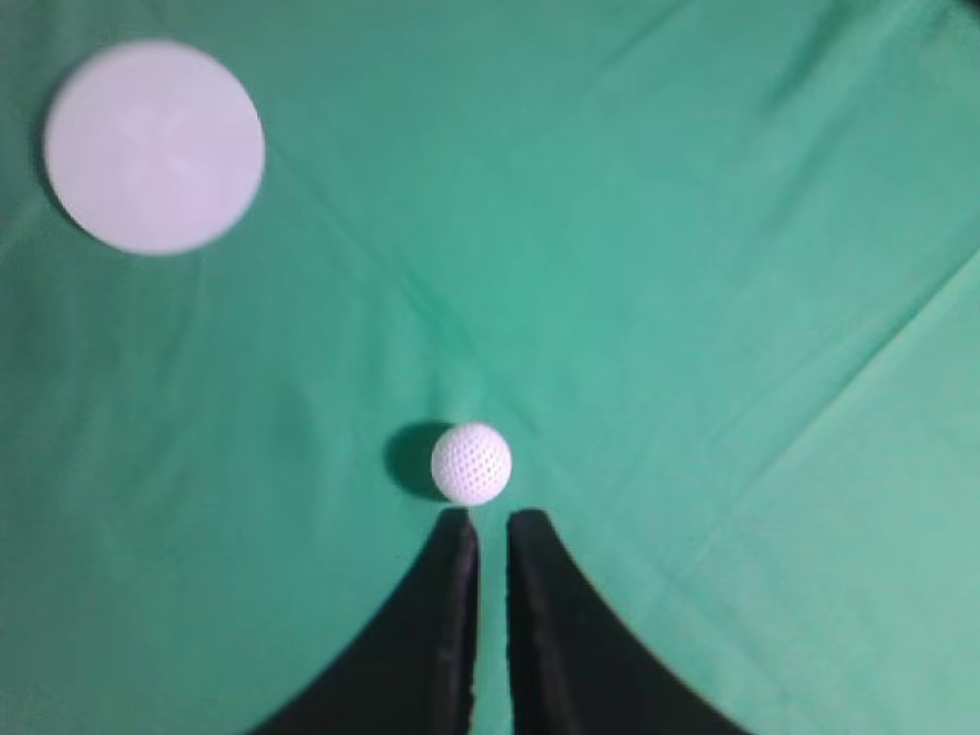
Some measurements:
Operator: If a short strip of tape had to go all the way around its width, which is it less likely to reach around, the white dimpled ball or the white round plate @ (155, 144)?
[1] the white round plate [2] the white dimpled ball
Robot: 1
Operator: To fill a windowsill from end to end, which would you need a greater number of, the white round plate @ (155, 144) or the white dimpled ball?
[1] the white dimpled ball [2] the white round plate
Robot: 1
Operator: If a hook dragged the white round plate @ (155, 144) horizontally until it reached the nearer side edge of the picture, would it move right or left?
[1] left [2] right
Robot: 1
